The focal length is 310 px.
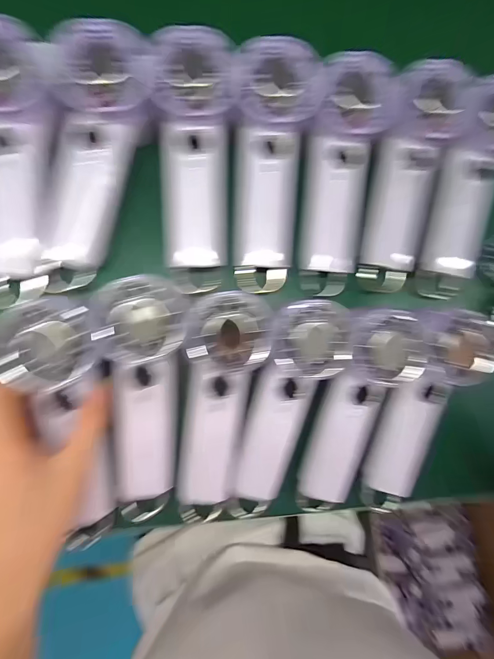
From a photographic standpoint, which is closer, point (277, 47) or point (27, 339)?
point (27, 339)

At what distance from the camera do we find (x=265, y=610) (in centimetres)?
27.1

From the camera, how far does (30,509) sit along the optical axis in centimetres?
19.9

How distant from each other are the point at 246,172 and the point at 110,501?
29.3 cm

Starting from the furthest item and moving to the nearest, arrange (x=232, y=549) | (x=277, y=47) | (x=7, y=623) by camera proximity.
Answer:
1. (x=232, y=549)
2. (x=277, y=47)
3. (x=7, y=623)

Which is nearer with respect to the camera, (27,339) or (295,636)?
(27,339)

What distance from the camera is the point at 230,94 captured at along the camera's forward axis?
0.247 meters

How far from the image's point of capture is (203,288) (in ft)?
0.904

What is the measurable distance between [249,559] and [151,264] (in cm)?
31.8

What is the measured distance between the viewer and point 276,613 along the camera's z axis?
10.51 inches

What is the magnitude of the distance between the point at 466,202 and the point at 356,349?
0.637 feet

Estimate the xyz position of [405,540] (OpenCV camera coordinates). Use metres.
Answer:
(0.475, 0.631, 0.942)

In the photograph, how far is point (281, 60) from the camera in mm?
245

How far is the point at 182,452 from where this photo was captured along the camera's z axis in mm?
264

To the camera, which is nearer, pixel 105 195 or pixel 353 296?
pixel 105 195

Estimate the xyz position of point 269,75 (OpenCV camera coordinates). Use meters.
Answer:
(0.017, -0.198, 0.246)

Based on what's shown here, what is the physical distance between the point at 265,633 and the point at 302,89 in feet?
1.424

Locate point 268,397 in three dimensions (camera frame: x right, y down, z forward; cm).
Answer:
(1.8, 5.7, 26.2)

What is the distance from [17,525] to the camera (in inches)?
7.63

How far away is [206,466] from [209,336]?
0.115m

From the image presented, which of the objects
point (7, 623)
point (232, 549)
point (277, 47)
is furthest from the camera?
point (232, 549)

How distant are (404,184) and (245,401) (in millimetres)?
249

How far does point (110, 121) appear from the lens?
242mm
